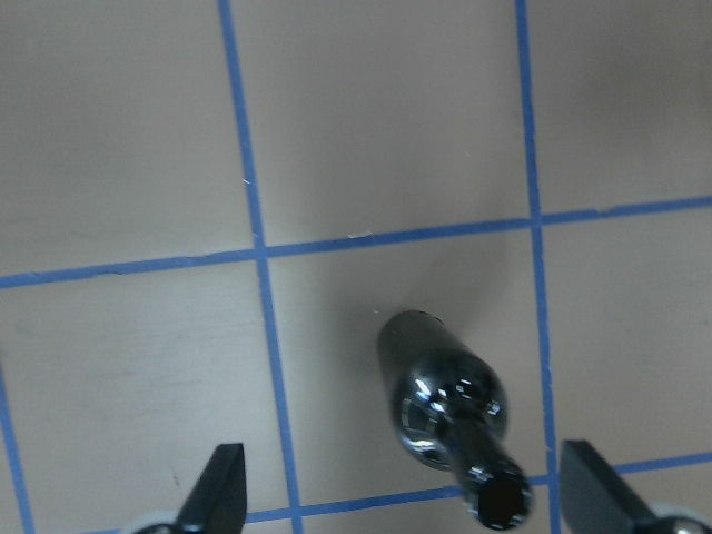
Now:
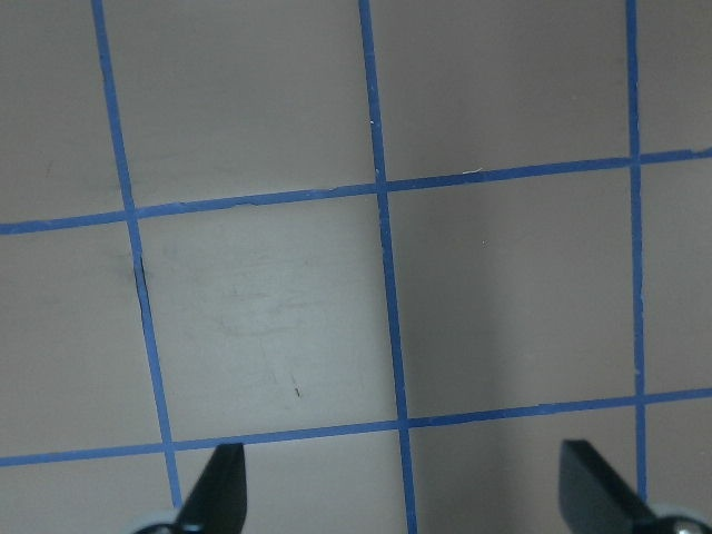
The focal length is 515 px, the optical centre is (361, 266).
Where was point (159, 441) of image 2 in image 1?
out of view
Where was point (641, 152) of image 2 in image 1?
[542, 213]
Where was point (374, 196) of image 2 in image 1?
[252, 262]
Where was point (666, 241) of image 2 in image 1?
[574, 307]
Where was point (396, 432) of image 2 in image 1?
[289, 521]
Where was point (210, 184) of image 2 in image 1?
[68, 252]
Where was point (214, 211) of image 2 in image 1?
[73, 283]
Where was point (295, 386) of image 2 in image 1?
[172, 473]
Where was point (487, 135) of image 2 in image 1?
[375, 195]
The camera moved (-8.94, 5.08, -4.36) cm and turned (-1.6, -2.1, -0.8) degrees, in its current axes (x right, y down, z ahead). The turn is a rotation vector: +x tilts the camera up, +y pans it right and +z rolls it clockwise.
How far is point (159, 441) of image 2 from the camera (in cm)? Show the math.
Same point in image 1: out of view, so can't triangulate
Estimated depth ≈ 52.5 cm
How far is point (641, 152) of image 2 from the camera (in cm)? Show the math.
Same point in image 1: (542, 213)
Lens distortion: small
With the camera's turn undone = (542, 213) rotated by (1.6, 2.1, 0.8) degrees = (565, 200)
Shift in x = 565 − 641 = -76 px
Pixels from centre = 565 − 361 = 204 px
Depth = (focal length × move right − pixels from centre × move ahead) ÷ shift = (515 × (-8.94) − 204 × (-4.36)) ÷ (-76) = (-4604.1 − (-889.44)) ÷ (-76) = -3714.66 ÷ (-76) = 48.9 cm
